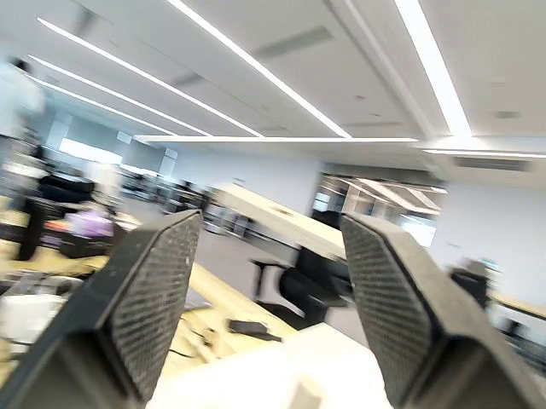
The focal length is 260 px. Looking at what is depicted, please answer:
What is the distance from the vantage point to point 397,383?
0.062 m

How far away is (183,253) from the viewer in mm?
83

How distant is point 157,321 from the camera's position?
6.8 cm

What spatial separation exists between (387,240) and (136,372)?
0.226 ft

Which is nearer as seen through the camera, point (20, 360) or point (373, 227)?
point (20, 360)

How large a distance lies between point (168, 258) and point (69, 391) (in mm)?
33

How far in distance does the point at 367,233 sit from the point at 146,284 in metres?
0.060

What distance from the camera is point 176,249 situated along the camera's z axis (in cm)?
7.8

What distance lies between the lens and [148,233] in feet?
0.229

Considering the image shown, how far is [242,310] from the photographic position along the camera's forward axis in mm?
951

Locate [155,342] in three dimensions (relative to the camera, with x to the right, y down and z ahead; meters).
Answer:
(-0.030, 0.035, 0.068)

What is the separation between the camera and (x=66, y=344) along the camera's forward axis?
1.85 inches

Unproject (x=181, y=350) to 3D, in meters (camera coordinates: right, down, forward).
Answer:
(-0.223, 0.348, 0.642)

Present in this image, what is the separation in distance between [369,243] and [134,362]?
0.066 m

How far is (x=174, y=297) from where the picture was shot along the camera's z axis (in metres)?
0.078

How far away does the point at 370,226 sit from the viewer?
7.5cm

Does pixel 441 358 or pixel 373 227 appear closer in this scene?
pixel 441 358

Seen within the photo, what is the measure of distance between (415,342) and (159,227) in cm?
6.9

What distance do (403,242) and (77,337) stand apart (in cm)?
7.4

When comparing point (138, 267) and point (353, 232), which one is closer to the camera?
point (138, 267)

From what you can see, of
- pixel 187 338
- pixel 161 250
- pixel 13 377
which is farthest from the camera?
pixel 187 338

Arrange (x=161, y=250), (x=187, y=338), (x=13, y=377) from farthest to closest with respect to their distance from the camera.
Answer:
(x=187, y=338), (x=161, y=250), (x=13, y=377)

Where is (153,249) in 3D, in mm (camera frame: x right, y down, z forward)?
(-30, 10, 65)
